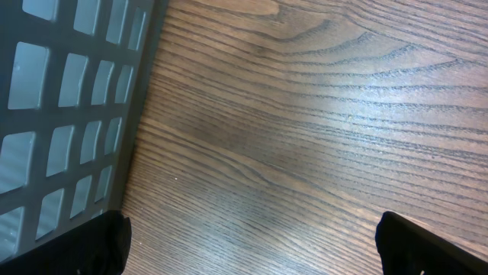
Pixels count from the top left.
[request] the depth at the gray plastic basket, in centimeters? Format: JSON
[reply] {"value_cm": 11.8}
